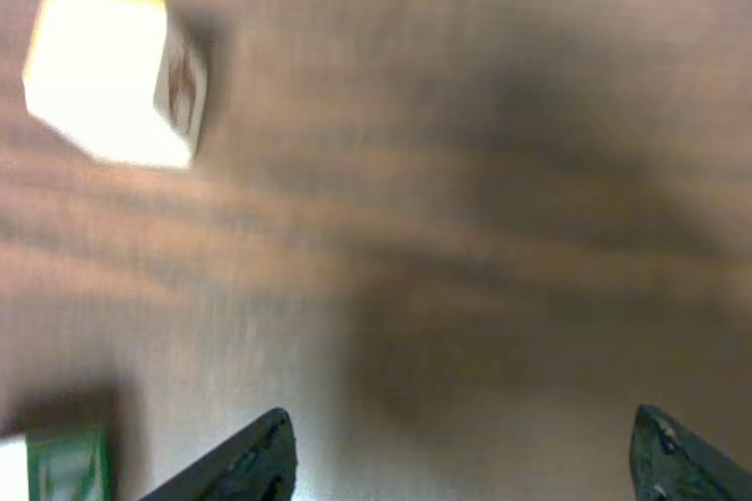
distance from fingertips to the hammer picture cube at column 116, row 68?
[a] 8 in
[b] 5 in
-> b
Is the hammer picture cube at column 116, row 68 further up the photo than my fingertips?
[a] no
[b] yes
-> b
